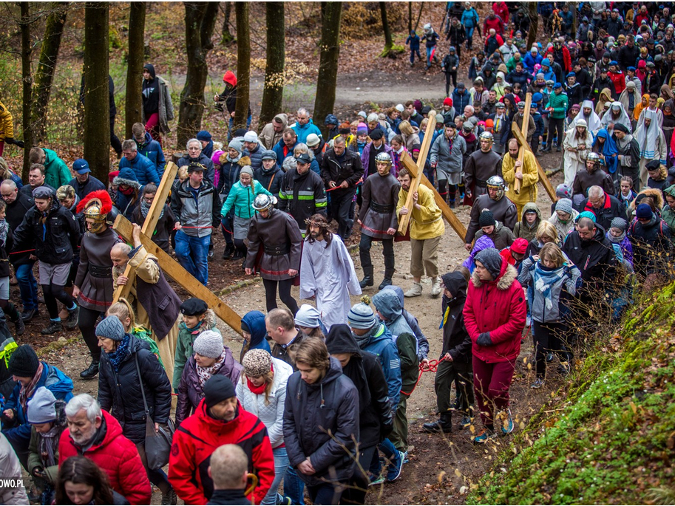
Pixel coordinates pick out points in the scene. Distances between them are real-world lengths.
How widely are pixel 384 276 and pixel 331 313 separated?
2.70 m

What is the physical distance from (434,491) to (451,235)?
8285mm

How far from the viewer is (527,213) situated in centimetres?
1029

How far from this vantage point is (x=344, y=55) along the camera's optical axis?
2863 cm

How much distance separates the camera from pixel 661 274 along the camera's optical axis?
817 centimetres

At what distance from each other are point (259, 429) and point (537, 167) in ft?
29.9

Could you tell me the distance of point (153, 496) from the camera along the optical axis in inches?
264

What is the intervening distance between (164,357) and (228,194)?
4.24 m

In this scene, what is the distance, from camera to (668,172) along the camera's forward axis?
12.7 meters

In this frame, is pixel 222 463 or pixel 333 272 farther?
pixel 333 272

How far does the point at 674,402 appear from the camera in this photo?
5129mm

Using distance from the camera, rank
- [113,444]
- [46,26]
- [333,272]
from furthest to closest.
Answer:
[46,26]
[333,272]
[113,444]

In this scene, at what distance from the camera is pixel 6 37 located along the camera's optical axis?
45.3 feet

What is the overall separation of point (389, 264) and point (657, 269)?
13.6 feet

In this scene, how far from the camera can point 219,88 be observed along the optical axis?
24517 mm

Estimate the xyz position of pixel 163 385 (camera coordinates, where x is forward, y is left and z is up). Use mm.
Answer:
(6051, 1471, -1126)

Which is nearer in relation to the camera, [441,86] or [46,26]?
[46,26]

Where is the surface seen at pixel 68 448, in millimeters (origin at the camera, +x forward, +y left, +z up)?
(4877, 1840, -1339)

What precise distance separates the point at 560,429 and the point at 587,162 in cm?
695

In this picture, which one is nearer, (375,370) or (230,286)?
(375,370)

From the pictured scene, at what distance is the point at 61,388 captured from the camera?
5.86 m

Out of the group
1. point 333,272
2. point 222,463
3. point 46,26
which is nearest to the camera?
point 222,463

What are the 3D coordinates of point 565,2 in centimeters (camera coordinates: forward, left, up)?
(3170, -1000, 1101)
